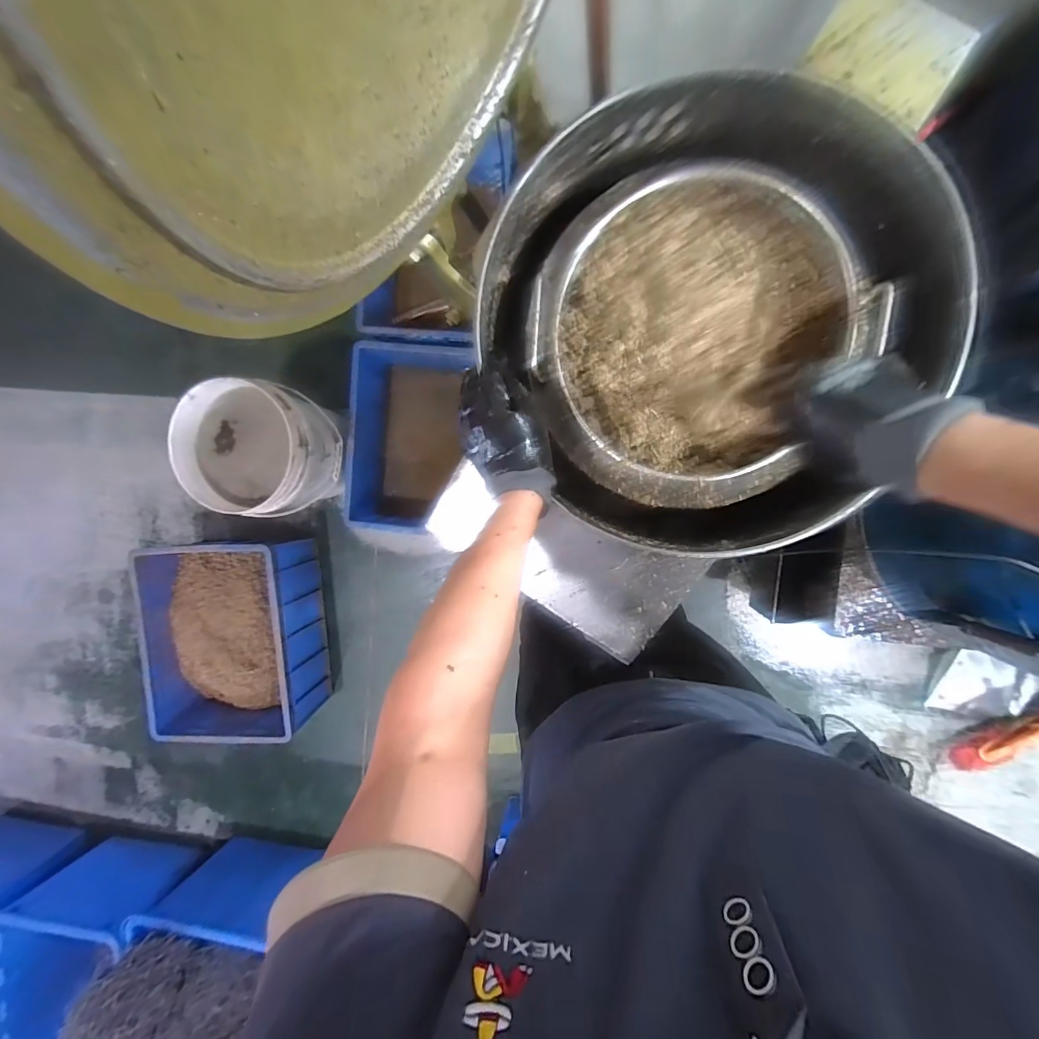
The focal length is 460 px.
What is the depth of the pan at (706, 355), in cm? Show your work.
Edge pixels: (525, 329), (893, 329)
Real size ≈ 42.4 cm
Size in pixels = 893 − 525 = 368 px
Distance from the camera = focal length × real size / size in pixels = 460 × 42.4 / 368 = 53.0 cm
